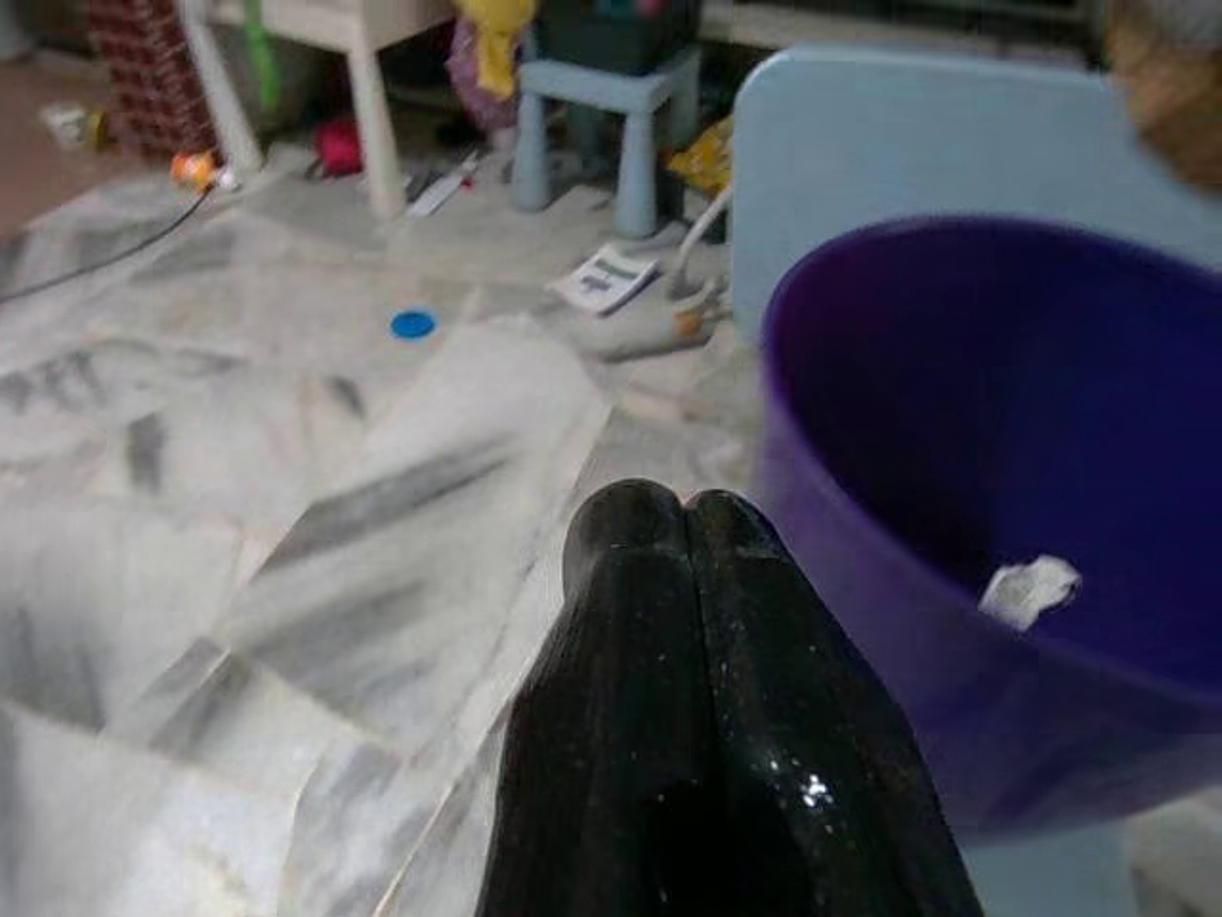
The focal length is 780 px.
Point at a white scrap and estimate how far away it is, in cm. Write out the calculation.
Location: (1028, 587)
Opposite edges: (1012, 566), (1044, 612)
Size in pixels = √((1044 − 1012)² + (612 − 566)²) = 56 px
Real size ≈ 2.8 cm
Distance = focal length × real size ÷ size in pixels = 780 × 2.8 ÷ 56 = 39.0 cm
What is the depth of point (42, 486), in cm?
101.9
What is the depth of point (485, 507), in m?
1.03
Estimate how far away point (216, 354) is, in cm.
122.4
